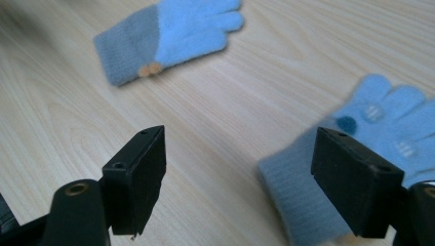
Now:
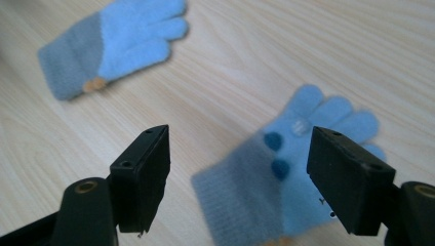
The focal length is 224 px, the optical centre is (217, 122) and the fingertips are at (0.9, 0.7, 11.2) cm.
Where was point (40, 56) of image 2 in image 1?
[97, 42]
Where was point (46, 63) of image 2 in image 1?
[103, 47]
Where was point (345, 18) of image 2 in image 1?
[403, 15]
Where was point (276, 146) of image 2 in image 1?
[351, 129]
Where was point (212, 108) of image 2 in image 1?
[272, 95]
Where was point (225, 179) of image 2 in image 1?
[298, 163]
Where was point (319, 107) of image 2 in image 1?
[389, 94]
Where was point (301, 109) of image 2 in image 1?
[370, 95]
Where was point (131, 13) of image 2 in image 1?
[188, 6]
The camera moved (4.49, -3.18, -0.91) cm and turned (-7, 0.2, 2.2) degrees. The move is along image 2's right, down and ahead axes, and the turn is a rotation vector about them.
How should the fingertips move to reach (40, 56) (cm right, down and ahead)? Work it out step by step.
Match in image 1: (97, 42)
Lens distortion: small
With the camera's turn undone = (97, 42) rotated by (7, -0.2, -2.2) degrees = (86, 14)
Shift in x = 86 - 40 = 46 px
Pixels from centre = 86 - 217 = -131 px
Depth = (focal length * move right - pixels from centre * move ahead) / shift = (224 * 4.49 - (-131) * (-0.91)) / 46 = (1005.76 - 119.21) / 46 = 886.55 / 46 = 19.3 cm
Right of the camera ≈ -15.4 cm
Down from the camera ≈ -5.8 cm
From the fingertips = (right, down, depth) - fingertips = (-15.4, -5.8, 19.3) - (0.9, 0.7, 11.2) = (-16.3, -6.5, 8.1) cm
Would the fingertips close on that exact spot? no
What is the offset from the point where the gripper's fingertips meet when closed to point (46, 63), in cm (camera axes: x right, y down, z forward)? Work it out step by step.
Match in image 1: (103, 47)
Lens distortion: small
With the camera's turn undone = (103, 47) rotated by (7, -0.2, -2.2) degrees = (93, 20)
Shift in x = 93 - 46 = 47 px
Pixels from centre = 93 - 217 = -124 px
Depth = (focal length * move right - pixels from centre * move ahead) / shift = (224 * 4.49 - (-124) * (-0.91)) / 47 = (1005.76 - 112.84) / 47 = 892.92 / 47 = 19.0 cm
Right of the camera ≈ -14.6 cm
Down from the camera ≈ -5.2 cm
From the fingertips = (right, down, depth) - fingertips = (-14.6, -5.2, 19.0) - (0.9, 0.7, 11.2) = (-15.5, -5.9, 7.8) cm
Would the fingertips close on that exact spot? no
